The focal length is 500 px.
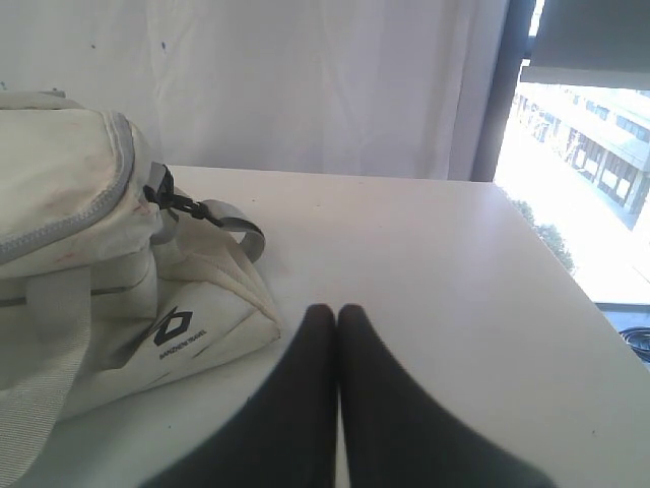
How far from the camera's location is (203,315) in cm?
37.6

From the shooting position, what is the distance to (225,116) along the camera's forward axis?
0.771 metres

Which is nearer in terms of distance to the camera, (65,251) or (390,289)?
(65,251)

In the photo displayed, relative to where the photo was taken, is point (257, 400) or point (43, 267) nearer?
point (257, 400)

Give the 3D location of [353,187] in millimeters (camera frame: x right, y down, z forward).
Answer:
(44, -51, 732)

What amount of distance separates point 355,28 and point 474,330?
1.556 feet

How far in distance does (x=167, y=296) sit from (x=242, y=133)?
1.397ft

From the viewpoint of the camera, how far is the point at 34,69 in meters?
0.734

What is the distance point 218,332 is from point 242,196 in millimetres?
324

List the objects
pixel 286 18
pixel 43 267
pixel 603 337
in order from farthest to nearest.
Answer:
pixel 286 18, pixel 603 337, pixel 43 267

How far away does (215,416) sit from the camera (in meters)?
0.345

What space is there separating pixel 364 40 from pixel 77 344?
578 mm

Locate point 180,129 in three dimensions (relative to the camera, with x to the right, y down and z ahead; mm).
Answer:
(-222, -143, 777)

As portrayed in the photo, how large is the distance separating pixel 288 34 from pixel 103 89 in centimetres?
28.9

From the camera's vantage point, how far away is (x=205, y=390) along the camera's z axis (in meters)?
0.364

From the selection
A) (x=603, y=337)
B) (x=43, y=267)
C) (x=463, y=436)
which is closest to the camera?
(x=463, y=436)

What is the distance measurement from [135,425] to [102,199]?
0.153 m

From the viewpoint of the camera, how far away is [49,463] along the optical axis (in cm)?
30.5

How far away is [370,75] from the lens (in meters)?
0.755

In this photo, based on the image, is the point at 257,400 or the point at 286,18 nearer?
the point at 257,400

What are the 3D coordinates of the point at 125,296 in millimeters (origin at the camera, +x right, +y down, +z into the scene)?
(-145, 54, 368)

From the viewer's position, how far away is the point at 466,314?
46.7 centimetres

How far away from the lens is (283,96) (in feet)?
2.495
